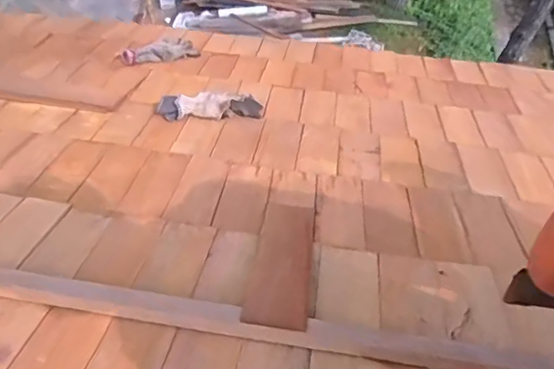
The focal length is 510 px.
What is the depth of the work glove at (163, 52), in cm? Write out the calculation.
Opposite edges: (117, 57), (193, 46)
Actual size ≈ 21.0 cm
Apparent size = sqrt((193 - 117)^2 + (57 - 46)^2) = 77 px
Depth = focal length * actual size / apparent size = 510 * 21.0 / 77 = 139.1 cm
